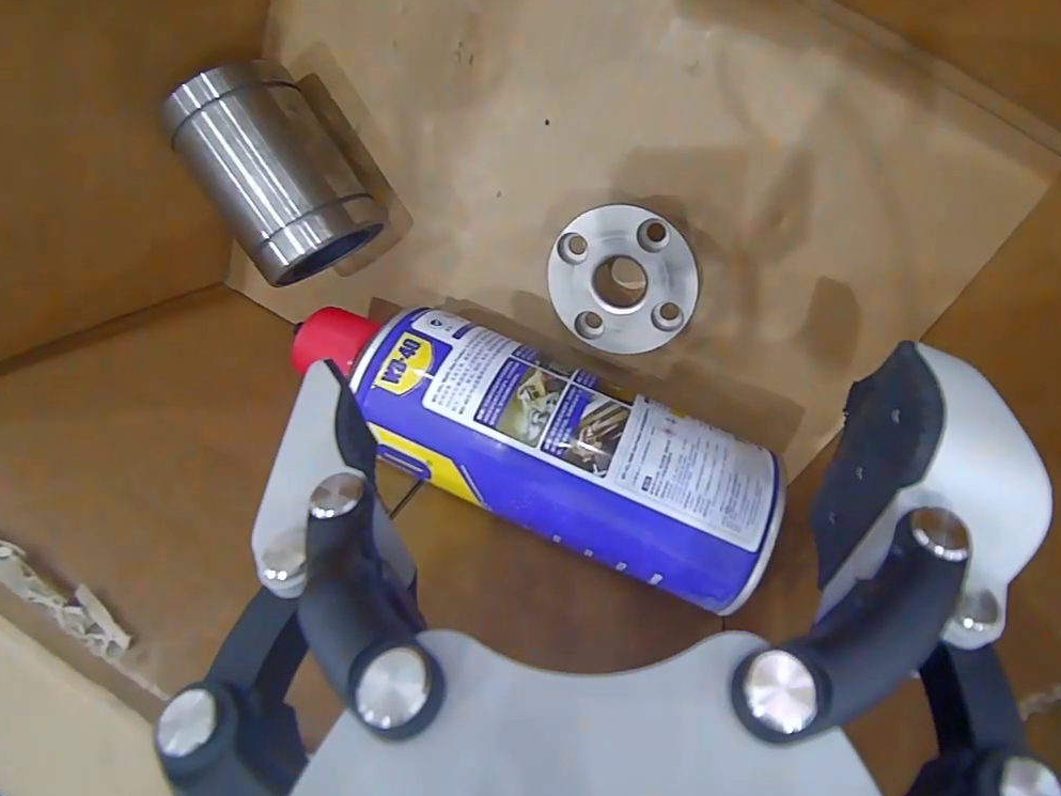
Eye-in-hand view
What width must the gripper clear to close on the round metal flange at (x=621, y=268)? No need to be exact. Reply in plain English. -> The round metal flange at (x=621, y=268) is approximately 6 cm in width.
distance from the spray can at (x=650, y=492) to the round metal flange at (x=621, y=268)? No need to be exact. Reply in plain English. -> The distance separating the spray can at (x=650, y=492) and the round metal flange at (x=621, y=268) is roughly 8 cm.
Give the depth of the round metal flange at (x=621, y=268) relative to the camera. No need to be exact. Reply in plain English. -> The camera sees the round metal flange at (x=621, y=268) at a depth of 20 cm.
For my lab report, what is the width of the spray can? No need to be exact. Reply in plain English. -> Measured across, the spray can comes to 6 cm.
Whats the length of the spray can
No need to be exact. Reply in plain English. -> Measured end to end, the spray can is approximately 19 cm.
